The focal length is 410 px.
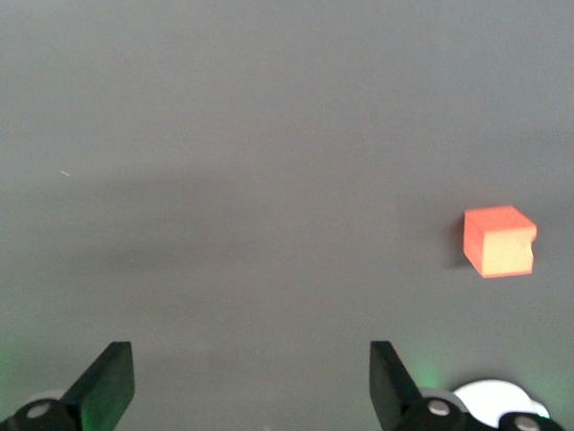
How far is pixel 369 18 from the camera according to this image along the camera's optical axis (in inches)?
17.56

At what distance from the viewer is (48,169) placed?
20.51 inches

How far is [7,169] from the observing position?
0.521 m

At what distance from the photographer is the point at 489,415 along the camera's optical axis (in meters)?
0.597

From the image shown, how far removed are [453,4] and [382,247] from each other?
30.3 cm

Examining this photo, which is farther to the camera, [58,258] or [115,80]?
[58,258]

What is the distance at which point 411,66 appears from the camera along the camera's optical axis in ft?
1.532

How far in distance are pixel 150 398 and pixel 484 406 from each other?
536mm

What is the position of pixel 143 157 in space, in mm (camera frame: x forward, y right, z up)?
(514, -185, 75)

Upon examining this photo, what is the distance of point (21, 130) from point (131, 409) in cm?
49.8

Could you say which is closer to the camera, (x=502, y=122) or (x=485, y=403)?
(x=502, y=122)

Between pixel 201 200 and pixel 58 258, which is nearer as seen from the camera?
pixel 201 200

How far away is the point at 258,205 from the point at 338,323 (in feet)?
0.740

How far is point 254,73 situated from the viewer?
0.471m

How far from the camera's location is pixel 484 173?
0.520 m

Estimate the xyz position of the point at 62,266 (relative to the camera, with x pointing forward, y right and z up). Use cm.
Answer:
(58.1, -33.2, -7.5)

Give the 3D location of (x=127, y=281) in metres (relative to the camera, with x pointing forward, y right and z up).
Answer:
(0.590, -0.238, -0.098)

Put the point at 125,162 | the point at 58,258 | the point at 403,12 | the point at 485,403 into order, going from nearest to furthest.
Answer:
the point at 403,12 → the point at 125,162 → the point at 58,258 → the point at 485,403

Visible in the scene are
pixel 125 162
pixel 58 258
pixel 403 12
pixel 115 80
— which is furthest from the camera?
pixel 58 258

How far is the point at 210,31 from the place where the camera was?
1.484ft

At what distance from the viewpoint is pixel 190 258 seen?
574mm

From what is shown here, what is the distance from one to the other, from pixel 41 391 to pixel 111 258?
323mm

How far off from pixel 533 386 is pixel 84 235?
0.734 meters
